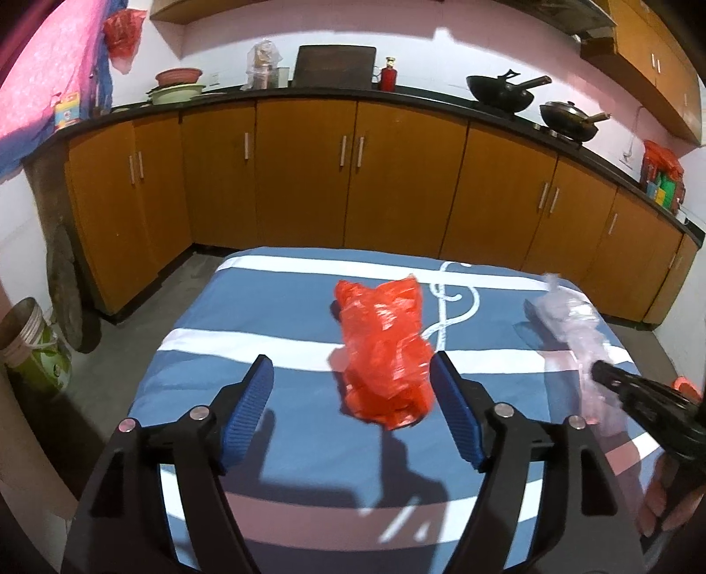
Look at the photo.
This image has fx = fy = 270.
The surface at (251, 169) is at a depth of 0.915 meters.
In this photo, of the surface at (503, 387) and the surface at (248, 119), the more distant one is the surface at (248, 119).
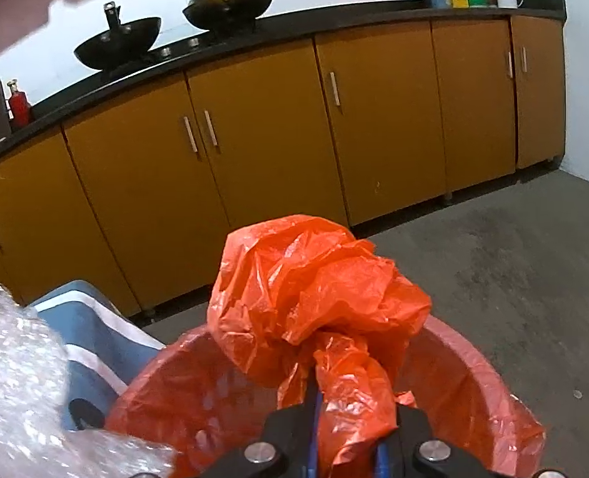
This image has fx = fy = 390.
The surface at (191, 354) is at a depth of 0.300 meters.
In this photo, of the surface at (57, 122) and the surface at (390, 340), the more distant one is the surface at (57, 122).
